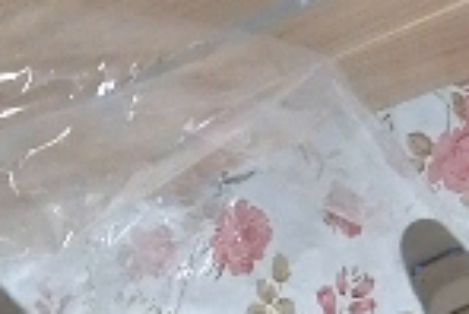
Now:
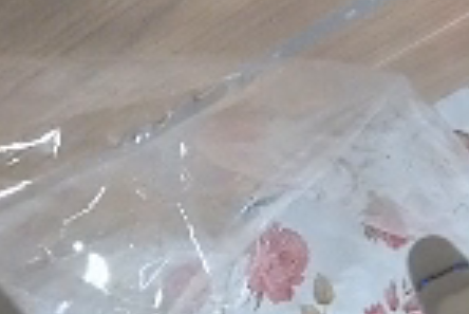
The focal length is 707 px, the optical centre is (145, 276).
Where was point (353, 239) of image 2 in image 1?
[313, 223]
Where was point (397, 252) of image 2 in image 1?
[353, 239]
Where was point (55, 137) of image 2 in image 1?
[26, 75]
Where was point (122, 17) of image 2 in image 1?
out of view
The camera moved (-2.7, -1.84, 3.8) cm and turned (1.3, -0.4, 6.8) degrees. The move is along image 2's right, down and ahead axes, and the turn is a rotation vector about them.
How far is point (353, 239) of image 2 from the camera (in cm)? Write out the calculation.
Match in image 1: (313, 223)
Lens distortion: small
Without the rotation = (313, 223) rotated by (-1.3, 0.4, -6.8) degrees = (311, 219)
Parallax in x = 311 - 353 = -42 px
Pixels from centre = 311 - 145 = 166 px
Depth = (focal length * move right - pixels from centre * move ahead) / parallax = (707 * (-2.7) - 166 * 3.8) / (-42) = (-1908.9 - 630.8) / (-42) = -2539.7 / (-42) = 60.5 cm
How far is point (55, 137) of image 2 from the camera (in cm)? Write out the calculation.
Match in image 1: (26, 75)
Lens distortion: small, but non-square pixels can throw off triangulation
Estimated depth: about 32.7 cm
